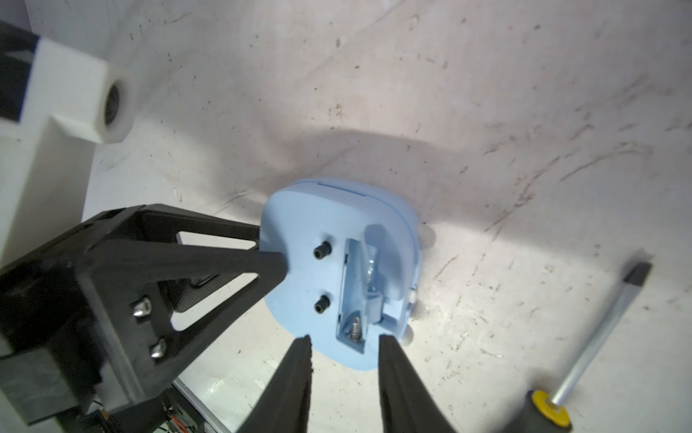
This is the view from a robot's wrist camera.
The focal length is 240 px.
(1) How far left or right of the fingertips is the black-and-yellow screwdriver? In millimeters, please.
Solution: Right 94 mm
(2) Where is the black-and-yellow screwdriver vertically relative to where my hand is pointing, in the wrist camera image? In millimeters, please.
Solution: Down 43 mm
